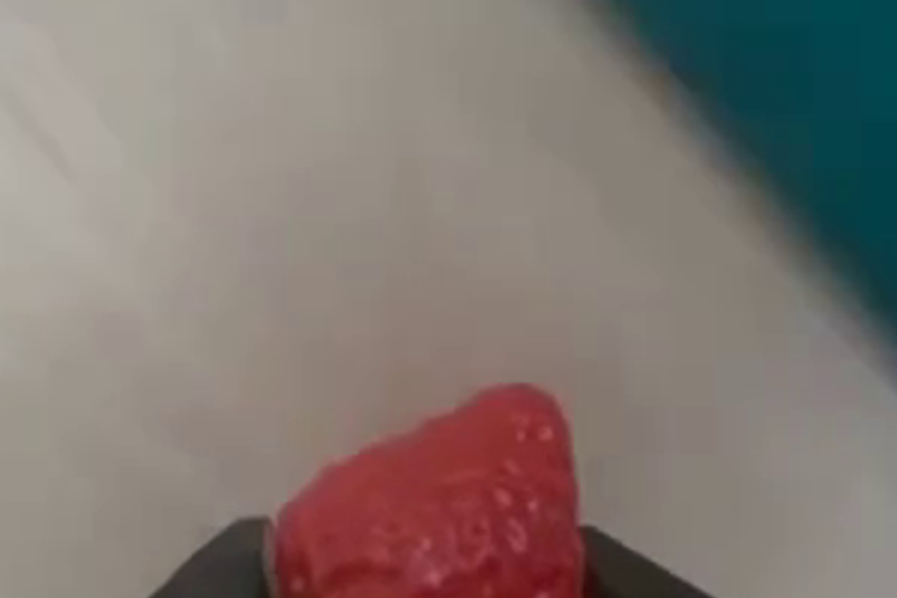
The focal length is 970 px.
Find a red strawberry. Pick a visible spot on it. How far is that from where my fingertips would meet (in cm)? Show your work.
Where the fingertips would meet: at (423, 585), depth ≈ 10.9 cm
Red strawberry: at (426, 551), depth ≈ 8.7 cm
Ahead = object depth - fingertip depth = 8.7 - 10.9 = -2.2 cm
Right of the fingertips ≈ -0.2 cm
Down from the fingertips ≈ -0.7 cm
Distance = sqrt(ahead^2 + right^2 + down^2) = sqrt((-2.2)^2 + (-0.2)^2 + (-0.7)^2) = 2.3 cm
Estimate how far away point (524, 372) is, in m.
0.120
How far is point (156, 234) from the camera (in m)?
0.118
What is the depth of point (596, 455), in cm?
12.2
